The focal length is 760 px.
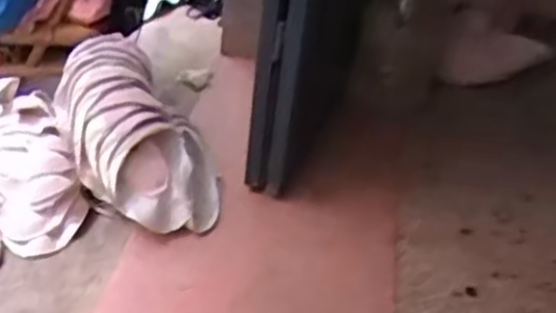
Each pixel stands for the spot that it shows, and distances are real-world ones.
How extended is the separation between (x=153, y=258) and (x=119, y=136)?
0.241 metres

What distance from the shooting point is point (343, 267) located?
144.6cm

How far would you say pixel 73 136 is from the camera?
1.510 metres

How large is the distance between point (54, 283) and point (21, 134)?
349 mm

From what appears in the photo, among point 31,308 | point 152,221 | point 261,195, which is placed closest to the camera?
point 31,308

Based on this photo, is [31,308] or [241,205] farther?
[241,205]

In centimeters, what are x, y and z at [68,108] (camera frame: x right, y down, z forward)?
(-41.9, -9.7, 152.0)

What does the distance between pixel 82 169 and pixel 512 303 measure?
857 mm

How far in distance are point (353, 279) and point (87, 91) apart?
2.086ft

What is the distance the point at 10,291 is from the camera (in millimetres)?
1341

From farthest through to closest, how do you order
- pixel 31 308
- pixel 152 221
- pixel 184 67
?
1. pixel 184 67
2. pixel 152 221
3. pixel 31 308

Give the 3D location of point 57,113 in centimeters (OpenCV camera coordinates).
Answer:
(-44.6, -8.8, 153.3)

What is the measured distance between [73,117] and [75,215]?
0.635 feet

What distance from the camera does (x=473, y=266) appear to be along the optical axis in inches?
59.25

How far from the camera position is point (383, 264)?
4.876 ft

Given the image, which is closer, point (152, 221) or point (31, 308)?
point (31, 308)

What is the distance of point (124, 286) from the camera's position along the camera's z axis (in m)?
1.325

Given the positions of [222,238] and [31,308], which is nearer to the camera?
[31,308]

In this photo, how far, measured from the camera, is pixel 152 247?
4.800ft

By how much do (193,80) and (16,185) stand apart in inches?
33.16

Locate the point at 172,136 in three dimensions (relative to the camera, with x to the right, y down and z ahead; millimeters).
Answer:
(-216, -41, 1547)

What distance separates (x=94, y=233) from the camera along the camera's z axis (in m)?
1.511

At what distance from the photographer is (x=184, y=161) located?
156.7 cm
